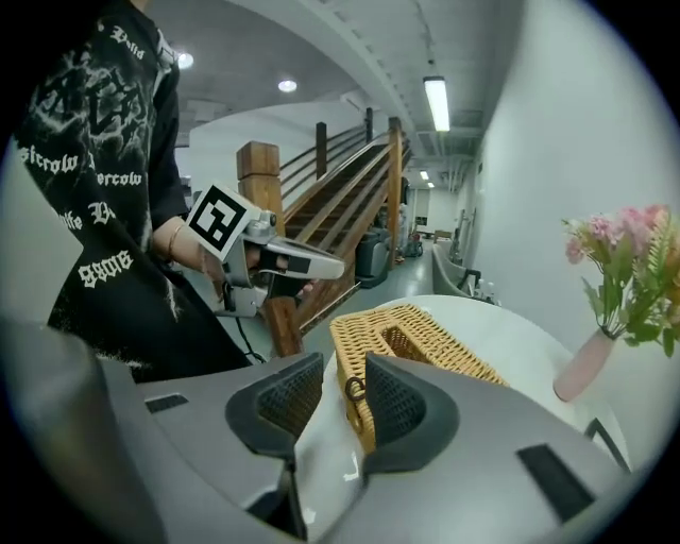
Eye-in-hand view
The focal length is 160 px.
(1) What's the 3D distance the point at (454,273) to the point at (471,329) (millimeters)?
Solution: They're about 882 millimeters apart.
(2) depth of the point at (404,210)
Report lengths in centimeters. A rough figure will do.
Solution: Estimated at 278 centimeters.
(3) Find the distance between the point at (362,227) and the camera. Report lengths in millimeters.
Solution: It's 1842 millimeters away.
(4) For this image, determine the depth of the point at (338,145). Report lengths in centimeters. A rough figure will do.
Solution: Approximately 294 centimeters.
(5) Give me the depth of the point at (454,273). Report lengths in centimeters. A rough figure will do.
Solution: I'd say 102 centimeters.
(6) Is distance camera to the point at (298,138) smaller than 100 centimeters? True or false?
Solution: False.
